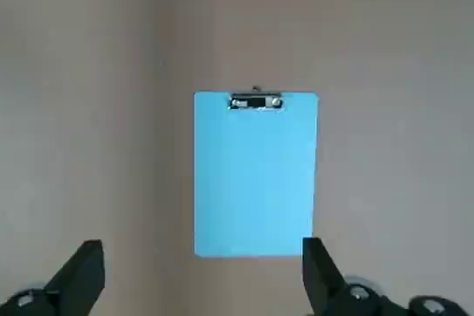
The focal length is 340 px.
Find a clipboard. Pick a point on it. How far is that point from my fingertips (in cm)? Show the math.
Where the fingertips would meet: at (206, 240), depth ≈ 15.6 cm
Clipboard: at (255, 138), depth ≈ 61.6 cm
Forward = object depth - fingertip depth = 61.6 - 15.6 = 46.0 cm
Right of the fingertips ≈ 6.4 cm
Down from the fingertips ≈ -2.5 cm
Distance = sqrt(forward^2 + right^2 + down^2) = sqrt(46.0^2 + 6.4^2 + (-2.5)^2) = 46.5 cm
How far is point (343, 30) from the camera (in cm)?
59.7
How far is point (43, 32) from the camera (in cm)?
58.1
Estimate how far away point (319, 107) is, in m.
0.613
